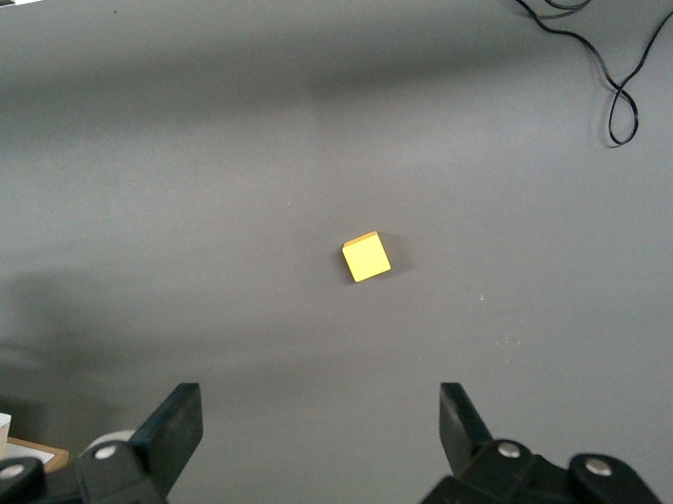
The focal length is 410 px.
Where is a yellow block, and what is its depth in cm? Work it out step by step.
Location: (365, 256)
Edge pixels: (358, 237), (373, 275)
Apparent size = √((373 - 358)² + (275 - 237)²) = 41 px
Physical size ≈ 5.4 cm
Depth = focal length × physical size / apparent size = 410 × 5.4 / 41 = 54.0 cm
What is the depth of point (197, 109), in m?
0.574
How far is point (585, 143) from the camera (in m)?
0.552
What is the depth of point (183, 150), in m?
0.583
